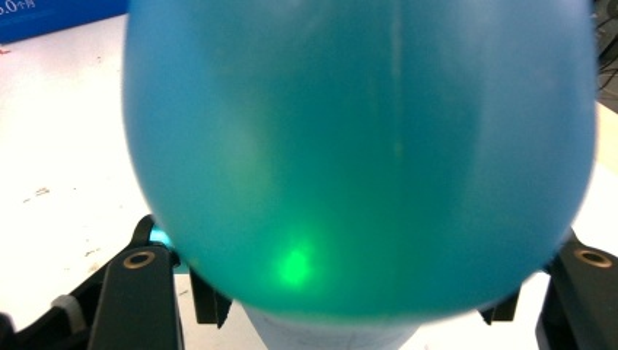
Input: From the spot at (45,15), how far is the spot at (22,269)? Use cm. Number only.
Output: 26.0
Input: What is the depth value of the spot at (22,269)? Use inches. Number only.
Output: 7.1
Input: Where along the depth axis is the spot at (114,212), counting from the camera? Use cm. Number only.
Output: 20.1
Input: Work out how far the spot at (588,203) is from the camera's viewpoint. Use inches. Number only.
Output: 8.0
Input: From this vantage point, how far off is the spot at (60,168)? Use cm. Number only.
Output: 22.1
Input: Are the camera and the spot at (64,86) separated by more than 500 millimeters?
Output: No.
